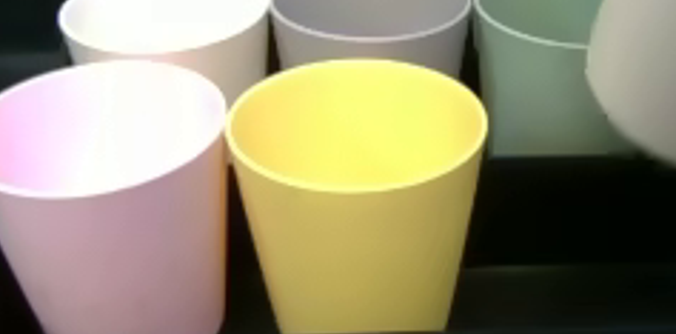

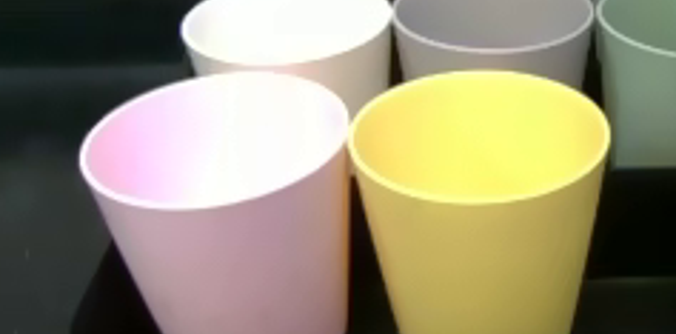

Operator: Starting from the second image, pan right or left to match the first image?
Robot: Right.
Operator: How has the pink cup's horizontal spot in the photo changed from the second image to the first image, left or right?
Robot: Left.
